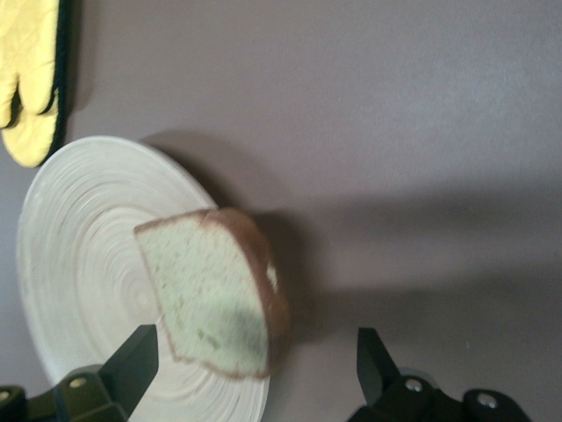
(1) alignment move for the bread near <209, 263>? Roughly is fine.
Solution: left by 36 millimetres, up by 21 millimetres
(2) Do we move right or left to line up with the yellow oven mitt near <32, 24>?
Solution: left
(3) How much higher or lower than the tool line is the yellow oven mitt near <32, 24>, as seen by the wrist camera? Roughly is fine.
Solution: up by 215 millimetres
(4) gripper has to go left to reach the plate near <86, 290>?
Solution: yes
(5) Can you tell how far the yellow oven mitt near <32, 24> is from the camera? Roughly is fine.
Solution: 311 millimetres
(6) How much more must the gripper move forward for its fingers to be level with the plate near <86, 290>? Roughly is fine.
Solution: 189 millimetres
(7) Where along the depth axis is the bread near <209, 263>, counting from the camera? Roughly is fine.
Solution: 217 millimetres
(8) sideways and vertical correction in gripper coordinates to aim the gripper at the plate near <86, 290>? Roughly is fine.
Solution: left by 195 millimetres, down by 45 millimetres
